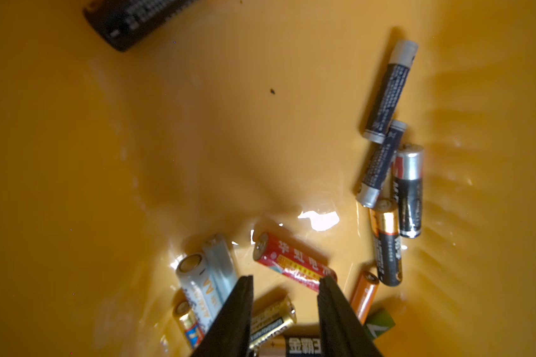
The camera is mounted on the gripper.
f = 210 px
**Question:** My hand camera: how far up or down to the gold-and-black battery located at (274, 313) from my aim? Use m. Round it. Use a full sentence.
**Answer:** On the wrist cam picture, the gold-and-black battery located at (274, 313) is away from where the fingers aim, vertically, by 0.03m down.

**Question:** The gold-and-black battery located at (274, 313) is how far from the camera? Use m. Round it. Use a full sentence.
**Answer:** The photo places the gold-and-black battery located at (274, 313) at a depth of 0.11m.

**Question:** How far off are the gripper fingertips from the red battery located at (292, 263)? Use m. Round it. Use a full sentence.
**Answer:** The distance separating the red battery located at (292, 263) from the fingertips is 0.01m.

